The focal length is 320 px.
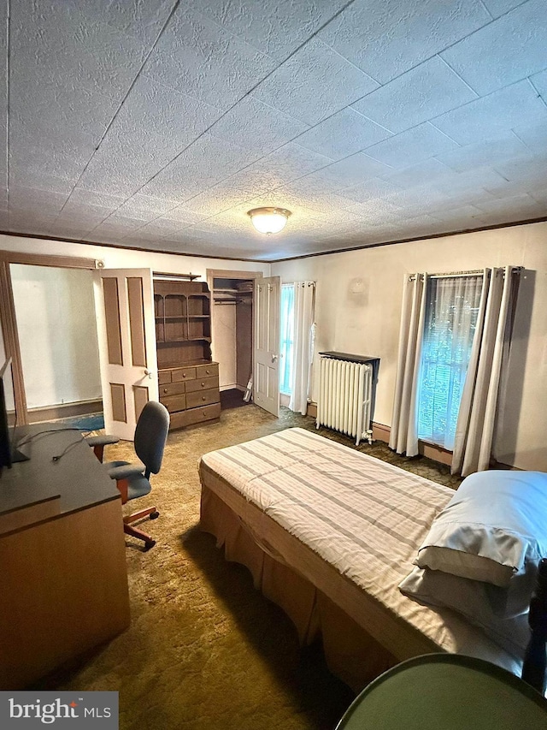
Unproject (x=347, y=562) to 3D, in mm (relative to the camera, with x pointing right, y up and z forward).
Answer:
(317, -848, 1383)

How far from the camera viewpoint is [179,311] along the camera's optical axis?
4.88 metres

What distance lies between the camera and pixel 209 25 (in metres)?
0.84

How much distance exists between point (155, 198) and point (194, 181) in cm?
48

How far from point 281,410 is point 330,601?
3.88 meters

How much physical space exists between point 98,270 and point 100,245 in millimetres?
331

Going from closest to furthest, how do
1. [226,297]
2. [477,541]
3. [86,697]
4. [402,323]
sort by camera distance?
[477,541] < [86,697] < [402,323] < [226,297]

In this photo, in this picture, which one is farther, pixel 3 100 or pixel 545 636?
pixel 3 100

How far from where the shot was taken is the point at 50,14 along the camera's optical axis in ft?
2.68

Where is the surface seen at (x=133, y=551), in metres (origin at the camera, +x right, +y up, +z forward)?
(-0.98, -1.31, 2.26)

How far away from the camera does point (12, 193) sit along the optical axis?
211 cm

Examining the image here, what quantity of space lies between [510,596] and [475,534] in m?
0.19

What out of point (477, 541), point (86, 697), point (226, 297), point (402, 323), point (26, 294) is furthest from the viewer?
point (226, 297)

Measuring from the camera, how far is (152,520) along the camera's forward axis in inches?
102

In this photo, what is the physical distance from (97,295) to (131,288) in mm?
492

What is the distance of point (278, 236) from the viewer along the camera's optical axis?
133 inches

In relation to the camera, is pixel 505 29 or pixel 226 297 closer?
pixel 505 29

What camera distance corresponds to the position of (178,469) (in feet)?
11.1

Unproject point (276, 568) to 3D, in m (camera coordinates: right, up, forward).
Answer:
(0.02, -1.14, 1.80)

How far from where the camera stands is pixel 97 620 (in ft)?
5.24

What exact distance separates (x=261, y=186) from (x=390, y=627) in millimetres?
2247

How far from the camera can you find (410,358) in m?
3.48

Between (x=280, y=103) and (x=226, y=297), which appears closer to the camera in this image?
(x=280, y=103)
